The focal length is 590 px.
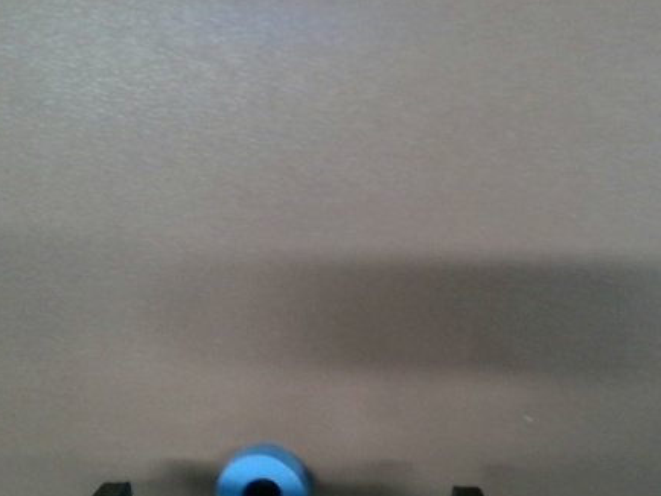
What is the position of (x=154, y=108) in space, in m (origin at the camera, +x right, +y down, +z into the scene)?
(-0.046, -0.036, 0.157)

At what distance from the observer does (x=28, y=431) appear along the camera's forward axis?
6.60 inches

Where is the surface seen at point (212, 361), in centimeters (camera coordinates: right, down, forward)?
(-3.3, 3.2, 16.3)

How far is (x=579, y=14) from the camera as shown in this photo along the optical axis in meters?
0.15

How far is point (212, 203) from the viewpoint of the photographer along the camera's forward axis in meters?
0.16

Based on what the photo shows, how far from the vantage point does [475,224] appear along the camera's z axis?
6.14 inches

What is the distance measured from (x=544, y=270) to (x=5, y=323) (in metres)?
0.15

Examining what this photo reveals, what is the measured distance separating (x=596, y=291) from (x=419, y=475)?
0.231ft

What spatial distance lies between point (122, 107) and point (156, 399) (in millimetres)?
80

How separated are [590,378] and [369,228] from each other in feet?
0.24

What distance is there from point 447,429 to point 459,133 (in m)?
0.08

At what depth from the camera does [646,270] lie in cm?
15.5

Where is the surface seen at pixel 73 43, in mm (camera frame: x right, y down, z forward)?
(-67, -53, 157)

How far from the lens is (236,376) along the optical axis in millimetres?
163

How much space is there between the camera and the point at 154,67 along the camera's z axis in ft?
0.51

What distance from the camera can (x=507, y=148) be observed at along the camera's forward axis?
15.4cm

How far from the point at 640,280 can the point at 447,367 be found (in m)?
0.06

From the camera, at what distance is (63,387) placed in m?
0.17
